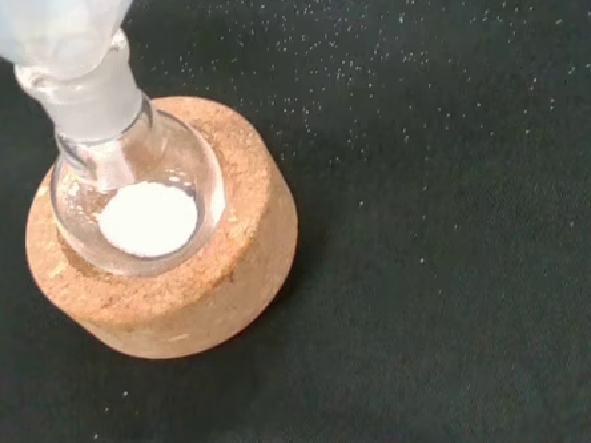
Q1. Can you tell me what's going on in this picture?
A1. A small glass flask with a mound of white powder in it sits on a round, tan stand, with a translucent funnel-like piece at its neck. The dark surface around it is sprinkled with white specks, mostly towards the top of the view.

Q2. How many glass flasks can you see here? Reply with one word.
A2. One

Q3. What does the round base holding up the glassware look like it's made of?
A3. It appears to be made of cork.

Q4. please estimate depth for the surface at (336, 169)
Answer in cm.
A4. 26.3 cm

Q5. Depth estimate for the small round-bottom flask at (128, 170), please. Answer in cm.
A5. 21.4 cm

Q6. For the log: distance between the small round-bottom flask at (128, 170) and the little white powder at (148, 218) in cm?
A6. 1.7 cm

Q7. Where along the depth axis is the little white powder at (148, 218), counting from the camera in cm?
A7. 22.4 cm

